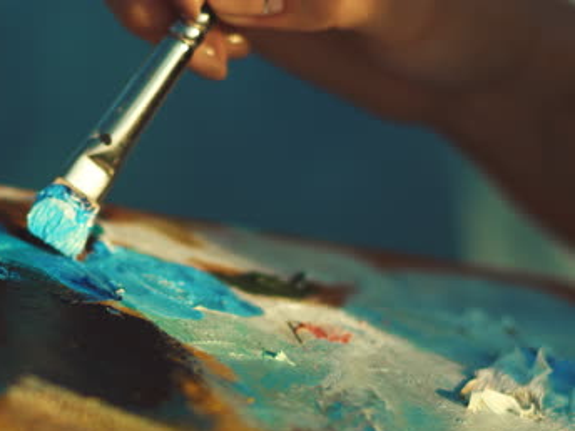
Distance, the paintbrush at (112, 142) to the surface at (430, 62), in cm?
About 13.5 cm
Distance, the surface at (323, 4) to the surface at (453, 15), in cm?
About 7.1 cm
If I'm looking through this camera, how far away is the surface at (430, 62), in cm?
About 36.6 cm
